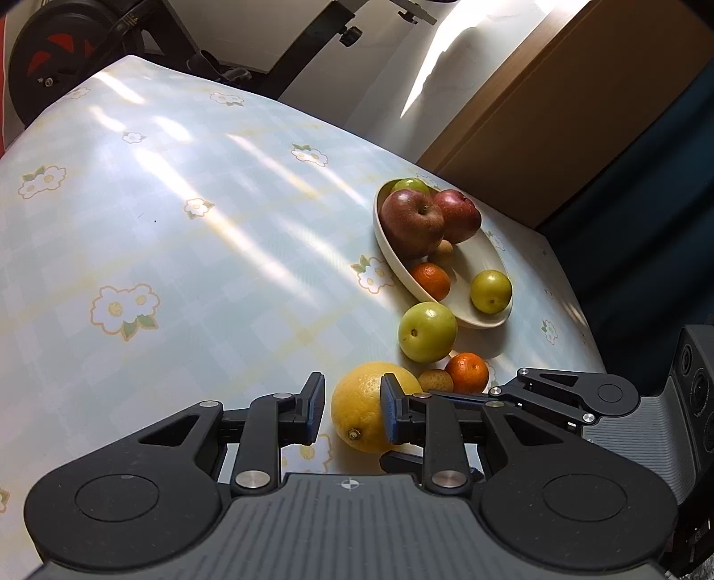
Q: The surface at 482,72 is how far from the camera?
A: ~44.7 cm
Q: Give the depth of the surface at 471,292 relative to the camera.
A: ~32.9 cm
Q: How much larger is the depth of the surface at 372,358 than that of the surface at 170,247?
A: ~3.8 cm
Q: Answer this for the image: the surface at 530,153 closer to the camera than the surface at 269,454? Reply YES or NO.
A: NO
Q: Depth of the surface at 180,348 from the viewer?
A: ~17.1 cm
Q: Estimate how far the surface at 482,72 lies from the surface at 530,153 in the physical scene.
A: ~16.6 cm
